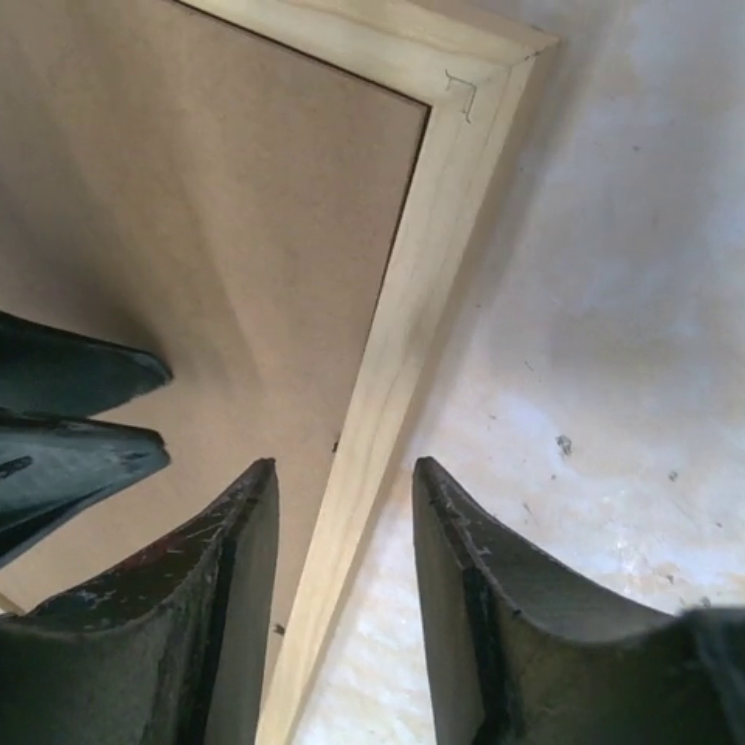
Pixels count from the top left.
The lateral shift required before the jaws line up with the brown board at <100, 162> is 6.9 centimeters to the left.
